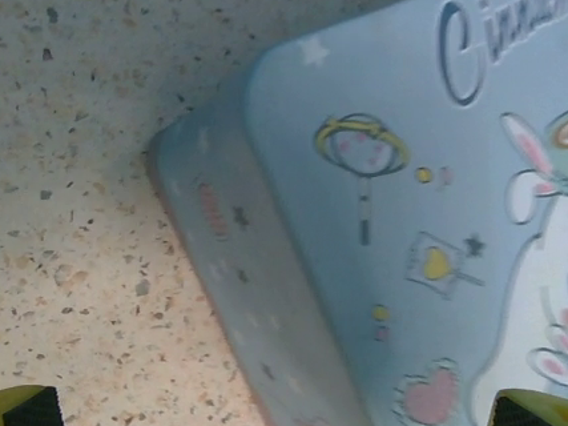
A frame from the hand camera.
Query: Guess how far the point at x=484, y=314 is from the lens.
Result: Close to 11.8 centimetres.
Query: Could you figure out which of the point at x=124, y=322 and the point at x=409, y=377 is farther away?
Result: The point at x=124, y=322, by depth.
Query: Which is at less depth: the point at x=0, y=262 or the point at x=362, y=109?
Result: The closer one is the point at x=362, y=109.
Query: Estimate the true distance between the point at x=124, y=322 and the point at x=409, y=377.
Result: It comes to 8.7 centimetres.
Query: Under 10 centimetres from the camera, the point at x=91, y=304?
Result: nope
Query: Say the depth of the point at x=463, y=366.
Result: Looks like 11.4 centimetres.
